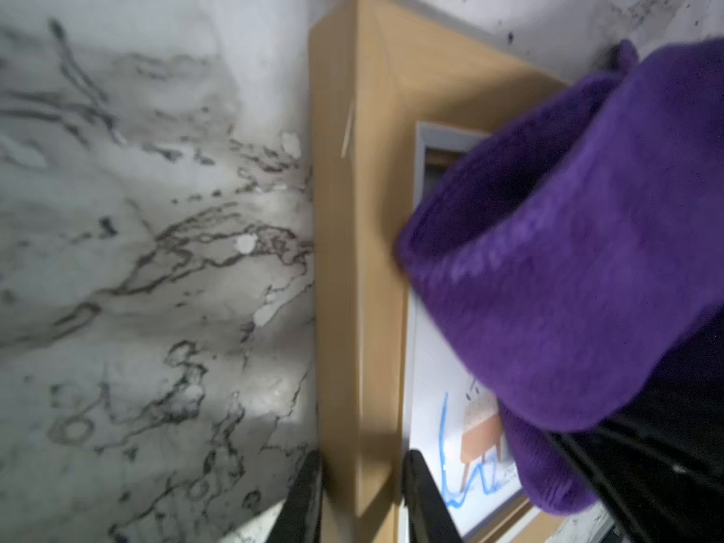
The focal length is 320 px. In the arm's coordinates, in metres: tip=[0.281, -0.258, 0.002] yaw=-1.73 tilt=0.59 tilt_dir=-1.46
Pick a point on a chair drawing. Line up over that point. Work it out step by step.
Chair drawing: pixel (479, 428)
Spot straight below the gripper: (341, 450)
Gap right in the image ≈ 0.058 m
Gap up in the image ≈ -0.013 m (measured parallel to the ground, though from here the point appears above the landing spot)
Image right, in the arm's axes = (cos(yaw), sin(yaw)) = (cos(-1.73), sin(-1.73)) = (-0.159, -0.987)
Image up, in the arm's axes = (-sin(yaw), cos(yaw)) = (0.987, -0.159)
Move = gap right · image right + gap up · image up = 0.058 · (-0.159, -0.987) + (-0.013) · (0.987, -0.159) = (-0.022, -0.055) m
New position = tip + move = (0.281, -0.258) + (-0.022, -0.055) = (0.259, -0.313) m
Distance to move = √((-0.022)² + (-0.055)²) = 0.059 m
Lined up already (within 0.02 m)? 0.059 ≥ 0.02, so no
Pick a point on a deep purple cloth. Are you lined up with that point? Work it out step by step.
Deep purple cloth: pixel (578, 245)
Spot straight below the gripper: (341, 450)
Gap right in the image ≈ 0.030 m
Gap up in the image ≈ 0.065 m
Image right, in the arm's axes = (cos(yaw), sin(yaw)) = (cos(-1.73), sin(-1.73)) = (-0.159, -0.987)
Image up, in the arm's axes = (-sin(yaw), cos(yaw)) = (0.987, -0.159)
Move = gap right · image right + gap up · image up = 0.030 · (-0.159, -0.987) + 0.065 · (0.987, -0.159) = (0.059, -0.040) m
New position = tip + move = (0.281, -0.258) + (0.059, -0.040) = (0.340, -0.298) m
Distance to move = √(0.059² + (-0.040)²) = 0.071 m
Lined up (within 0.02 m)? 0.071 ≥ 0.02, so no
